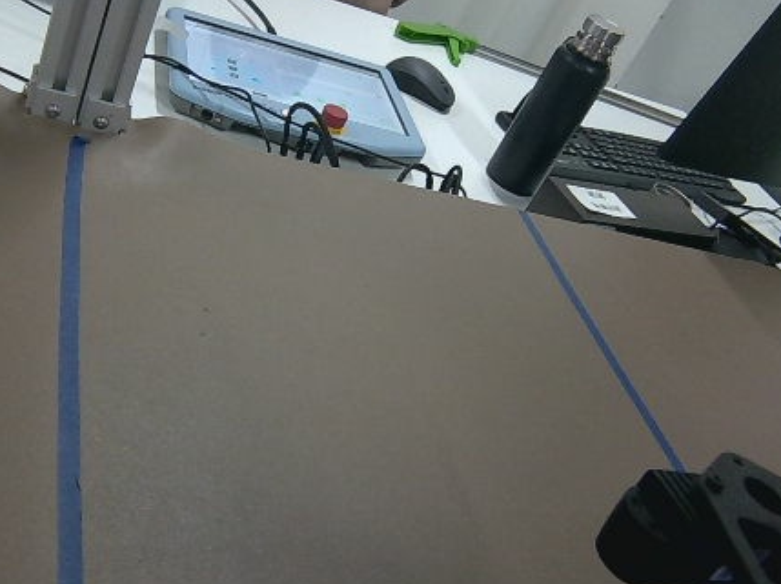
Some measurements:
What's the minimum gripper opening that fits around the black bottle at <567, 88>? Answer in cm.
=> 6.6 cm
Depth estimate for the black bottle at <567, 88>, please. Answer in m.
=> 0.981 m
